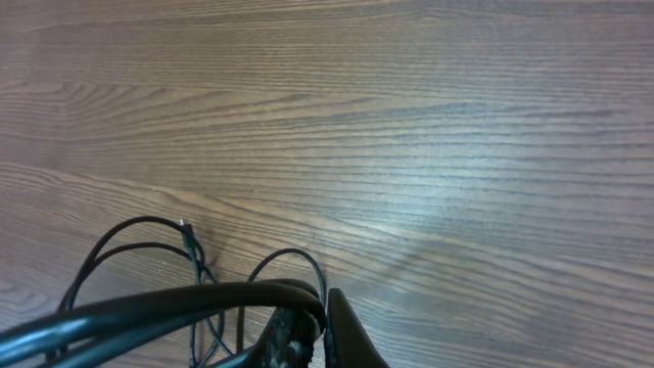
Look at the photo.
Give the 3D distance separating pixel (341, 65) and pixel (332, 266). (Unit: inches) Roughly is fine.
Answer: Estimated: 8 inches.
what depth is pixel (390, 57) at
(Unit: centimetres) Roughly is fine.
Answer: Estimated at 32 centimetres.
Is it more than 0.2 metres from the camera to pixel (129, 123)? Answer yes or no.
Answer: Yes.
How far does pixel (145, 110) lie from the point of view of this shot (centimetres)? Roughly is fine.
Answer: I'd say 41 centimetres.
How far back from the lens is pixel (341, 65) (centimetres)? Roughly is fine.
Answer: The depth is 33 centimetres.
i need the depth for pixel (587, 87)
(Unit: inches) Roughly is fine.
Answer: 10 inches from the camera.
